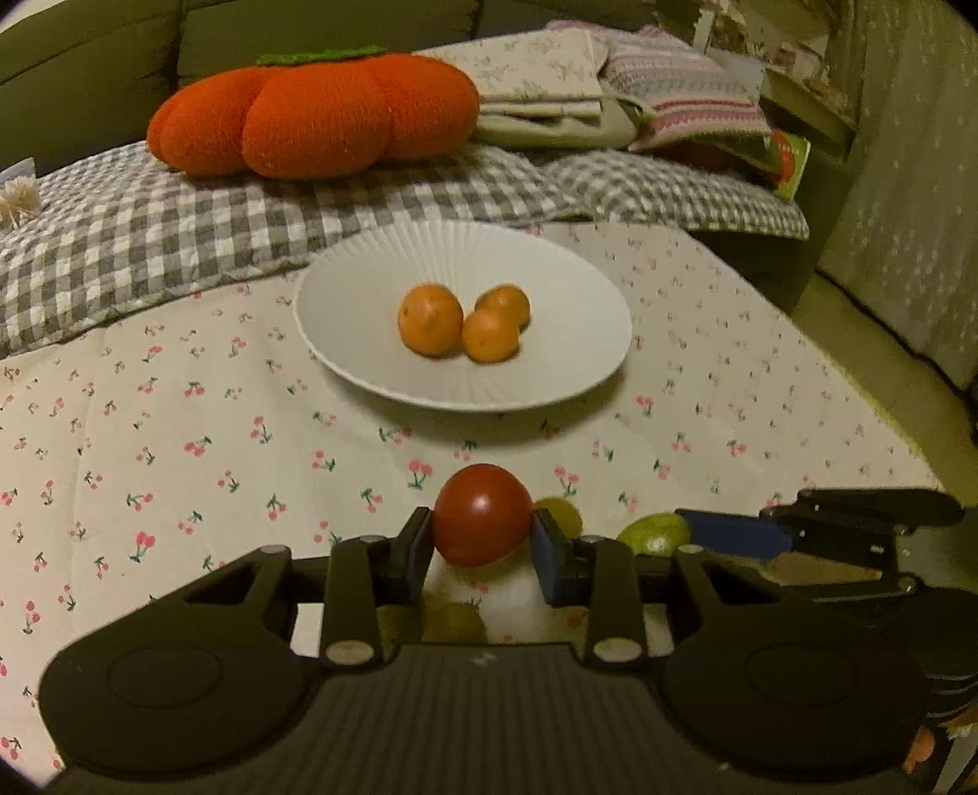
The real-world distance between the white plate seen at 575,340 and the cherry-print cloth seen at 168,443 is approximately 10.1 inches.
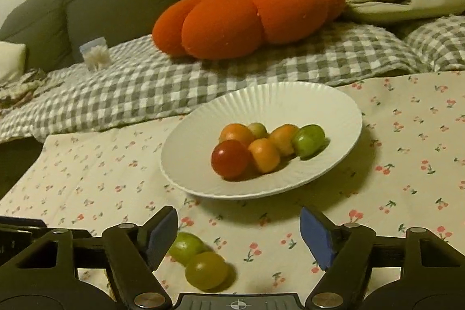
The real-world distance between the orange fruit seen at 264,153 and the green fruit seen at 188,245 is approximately 4.4 inches.
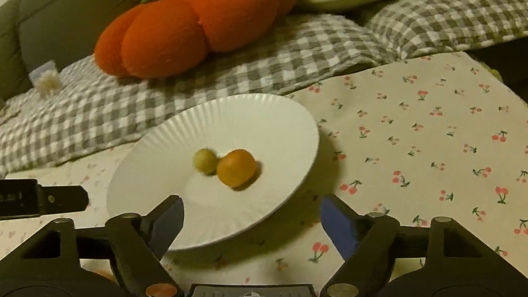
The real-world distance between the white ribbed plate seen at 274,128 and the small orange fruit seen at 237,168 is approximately 2.5 inches.
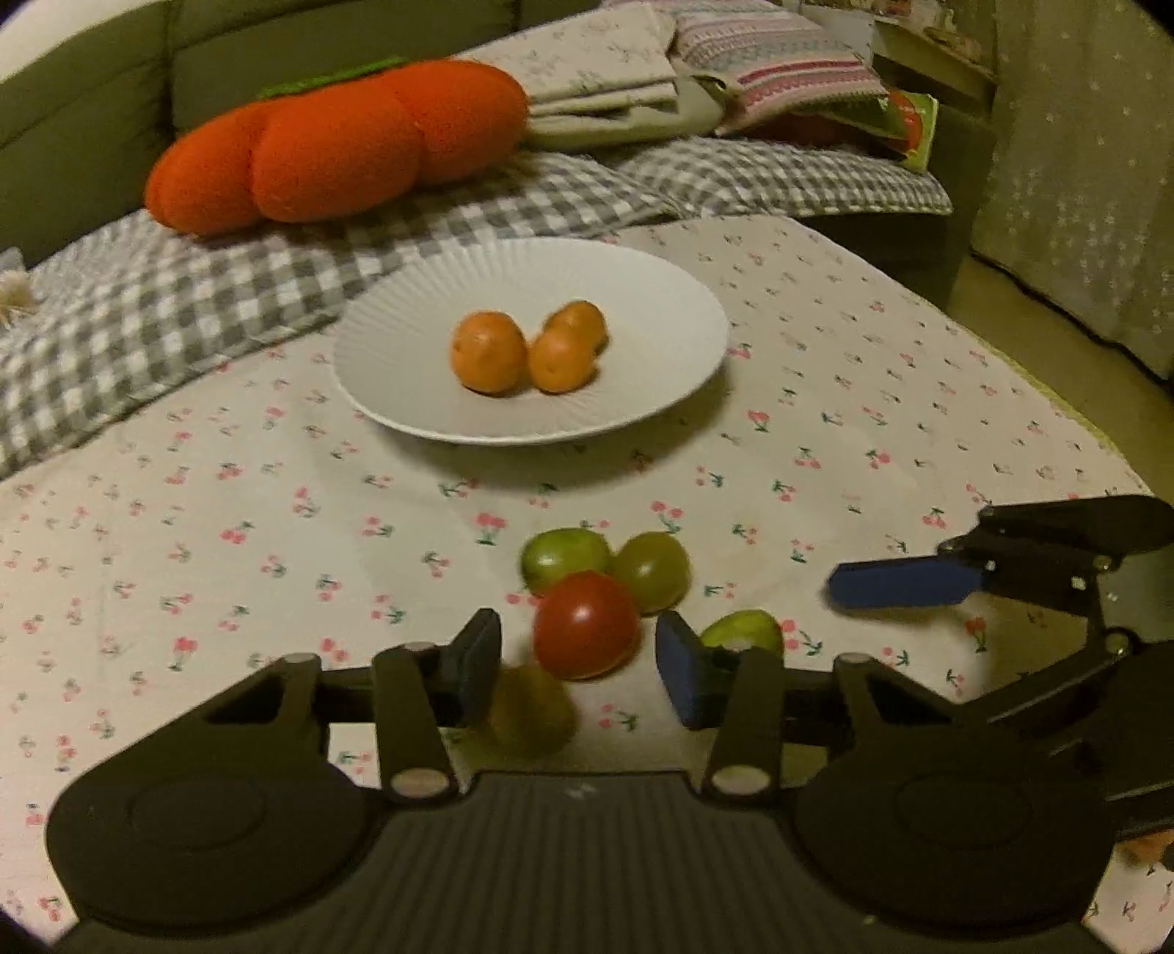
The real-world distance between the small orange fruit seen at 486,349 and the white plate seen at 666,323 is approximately 4.2 inches.
